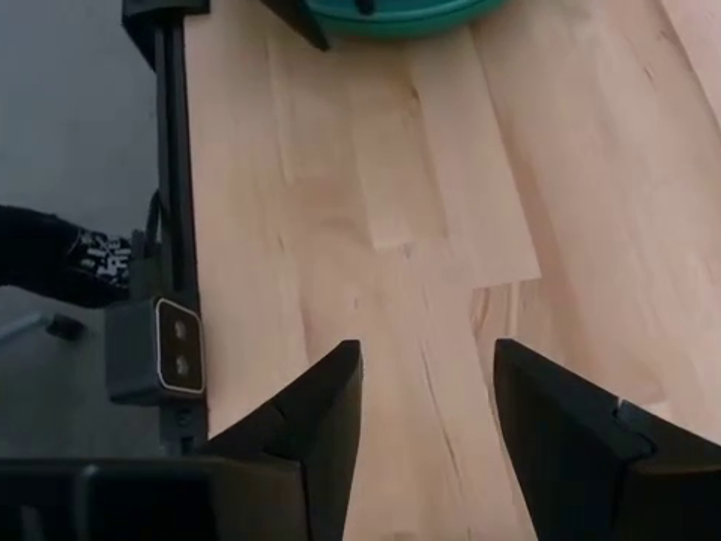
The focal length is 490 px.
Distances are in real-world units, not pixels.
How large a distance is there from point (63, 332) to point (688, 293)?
46.92 inches

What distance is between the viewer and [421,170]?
0.995 ft

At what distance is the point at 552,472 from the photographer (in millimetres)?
76

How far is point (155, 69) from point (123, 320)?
0.22 meters

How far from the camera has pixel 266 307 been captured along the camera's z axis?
283mm

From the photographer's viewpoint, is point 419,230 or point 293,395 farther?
point 419,230

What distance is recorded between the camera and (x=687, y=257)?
0.885 feet

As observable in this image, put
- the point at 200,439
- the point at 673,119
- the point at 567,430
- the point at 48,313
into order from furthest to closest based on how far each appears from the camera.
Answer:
1. the point at 48,313
2. the point at 673,119
3. the point at 200,439
4. the point at 567,430

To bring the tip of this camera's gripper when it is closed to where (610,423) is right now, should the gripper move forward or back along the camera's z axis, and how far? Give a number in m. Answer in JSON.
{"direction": "back", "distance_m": 0.043}

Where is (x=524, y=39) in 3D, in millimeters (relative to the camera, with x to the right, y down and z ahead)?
(114, -160, 330)

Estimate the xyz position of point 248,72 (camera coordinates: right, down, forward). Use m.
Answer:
(-0.076, -0.136, 0.340)

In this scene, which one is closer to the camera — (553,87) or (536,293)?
(536,293)

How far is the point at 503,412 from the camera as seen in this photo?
0.10 m

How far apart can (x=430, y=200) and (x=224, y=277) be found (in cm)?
13.1

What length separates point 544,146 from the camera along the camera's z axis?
0.989 feet

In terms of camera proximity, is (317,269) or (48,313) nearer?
(317,269)

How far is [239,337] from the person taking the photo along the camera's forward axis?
0.915 feet

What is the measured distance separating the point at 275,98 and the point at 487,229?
0.17 m

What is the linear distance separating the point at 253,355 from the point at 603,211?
0.22m

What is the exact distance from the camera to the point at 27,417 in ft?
3.46

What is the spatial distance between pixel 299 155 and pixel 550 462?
0.27m

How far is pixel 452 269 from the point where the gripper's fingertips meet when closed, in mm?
177

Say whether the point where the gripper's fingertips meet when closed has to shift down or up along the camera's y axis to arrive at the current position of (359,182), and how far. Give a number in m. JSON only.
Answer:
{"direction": "up", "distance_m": 0.074}

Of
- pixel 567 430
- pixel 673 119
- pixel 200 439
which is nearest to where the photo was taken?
pixel 567 430

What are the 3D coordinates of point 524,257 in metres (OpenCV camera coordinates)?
(0.096, -0.007, 0.279)

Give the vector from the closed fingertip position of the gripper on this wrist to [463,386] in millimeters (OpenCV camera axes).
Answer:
(38, 44, 150)

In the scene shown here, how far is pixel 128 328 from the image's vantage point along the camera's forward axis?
231mm
